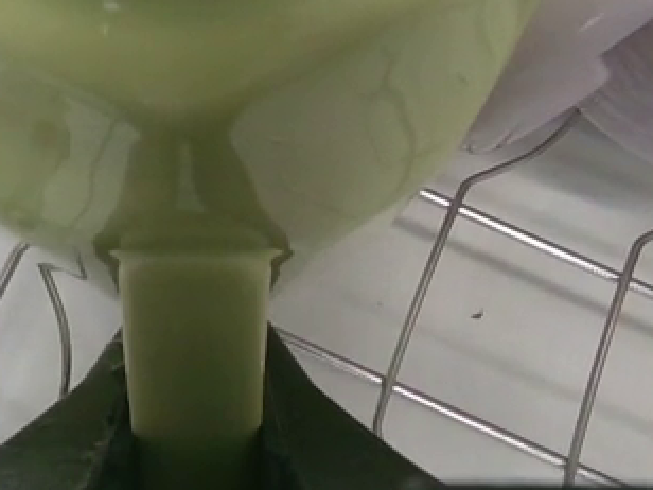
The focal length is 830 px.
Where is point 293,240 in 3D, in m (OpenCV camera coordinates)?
(-0.003, 0.000, 0.080)

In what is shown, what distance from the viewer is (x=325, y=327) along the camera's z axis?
0.21 meters

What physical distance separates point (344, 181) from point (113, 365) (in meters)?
0.06

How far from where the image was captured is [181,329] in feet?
0.28

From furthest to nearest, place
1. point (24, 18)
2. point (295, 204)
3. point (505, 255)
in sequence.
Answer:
point (505, 255) > point (295, 204) > point (24, 18)

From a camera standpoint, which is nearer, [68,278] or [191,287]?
[191,287]

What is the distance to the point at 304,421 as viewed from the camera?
9.7 cm

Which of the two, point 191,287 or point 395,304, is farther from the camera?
point 395,304

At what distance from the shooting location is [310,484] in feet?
0.25

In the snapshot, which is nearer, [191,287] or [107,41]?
[107,41]

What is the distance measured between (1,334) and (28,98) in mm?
154

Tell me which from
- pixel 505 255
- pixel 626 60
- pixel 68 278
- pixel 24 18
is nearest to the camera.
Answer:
pixel 24 18

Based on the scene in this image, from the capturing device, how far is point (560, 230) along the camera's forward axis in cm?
23.2

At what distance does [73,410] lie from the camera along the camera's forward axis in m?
0.10

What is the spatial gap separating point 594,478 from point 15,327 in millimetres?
148

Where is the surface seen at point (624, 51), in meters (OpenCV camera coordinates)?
(0.054, -0.035, 0.159)

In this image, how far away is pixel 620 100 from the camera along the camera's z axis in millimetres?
170

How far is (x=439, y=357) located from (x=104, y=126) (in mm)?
167

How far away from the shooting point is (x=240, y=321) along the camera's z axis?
8.6 cm

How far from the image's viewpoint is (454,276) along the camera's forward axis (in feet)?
0.73

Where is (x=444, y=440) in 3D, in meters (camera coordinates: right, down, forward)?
(0.028, 0.048, 0.210)

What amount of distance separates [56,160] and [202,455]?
4.7 cm

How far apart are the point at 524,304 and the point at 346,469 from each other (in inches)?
5.90
